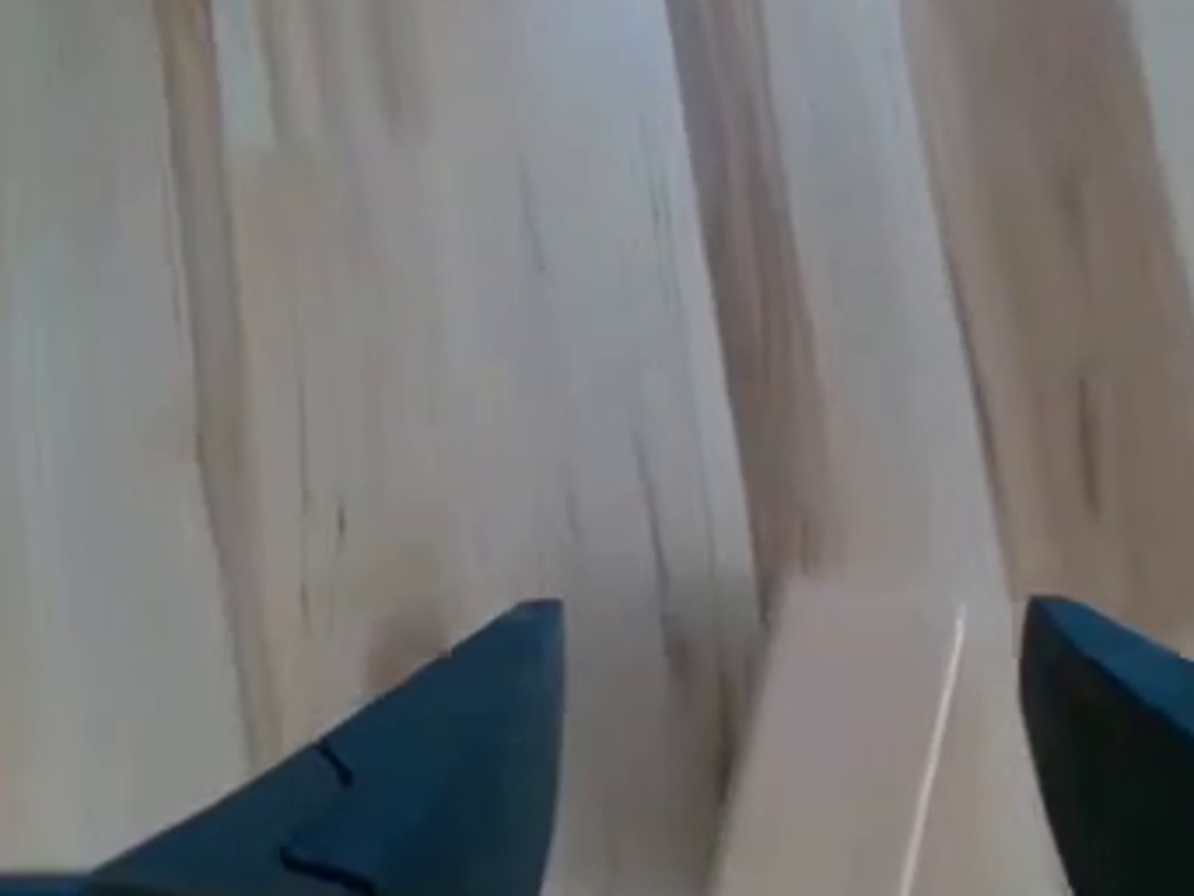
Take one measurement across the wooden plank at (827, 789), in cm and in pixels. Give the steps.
Physical size ≈ 3.2 cm
Opposite edges: (739, 772), (927, 810)
Size in pixels = √((927 - 739)² + (810 - 772)²) = 192 px
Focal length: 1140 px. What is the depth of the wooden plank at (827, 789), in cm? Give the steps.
Depth = focal length × physical size / size in pixels = 1140 × 3.2 / 192 = 19.0 cm
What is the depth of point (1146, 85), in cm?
21.7
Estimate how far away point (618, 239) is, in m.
0.21
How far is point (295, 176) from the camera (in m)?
0.22
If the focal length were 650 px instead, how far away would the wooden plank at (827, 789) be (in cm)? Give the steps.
Depth = focal length × physical size / size in pixels = 650 × 3.2 / 192 = 10.8 cm
